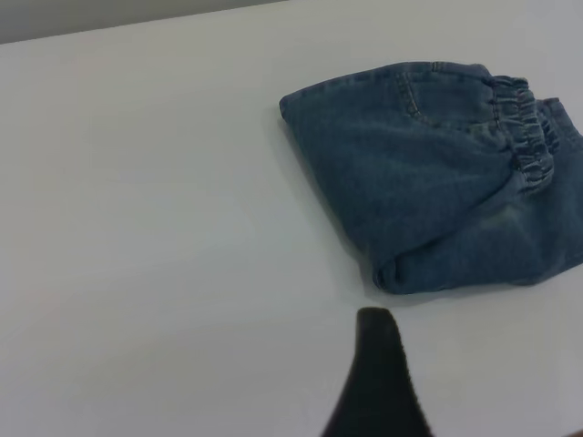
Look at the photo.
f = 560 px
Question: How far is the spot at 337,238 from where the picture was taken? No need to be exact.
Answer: ~518mm.

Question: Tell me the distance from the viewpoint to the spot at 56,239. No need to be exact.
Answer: ~499mm.

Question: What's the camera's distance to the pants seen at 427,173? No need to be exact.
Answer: ~516mm.

